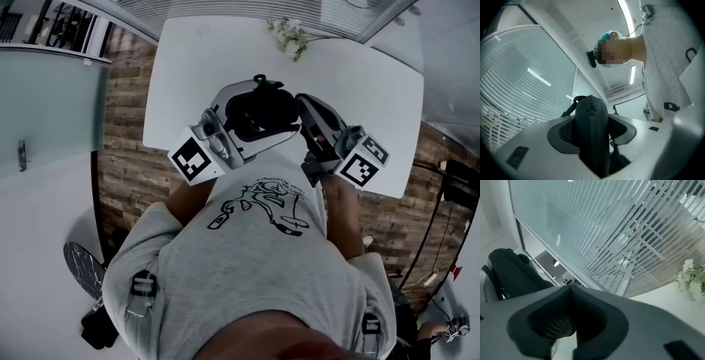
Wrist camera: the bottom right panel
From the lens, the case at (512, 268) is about 9 centimeters away.
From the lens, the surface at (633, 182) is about 27 centimeters away.
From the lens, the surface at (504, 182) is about 50 centimeters away.
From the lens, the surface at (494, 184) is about 61 centimeters away.
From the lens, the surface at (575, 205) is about 45 centimeters away.
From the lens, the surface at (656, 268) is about 50 centimeters away.
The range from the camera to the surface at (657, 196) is 27 centimeters.
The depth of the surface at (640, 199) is 31 centimeters.
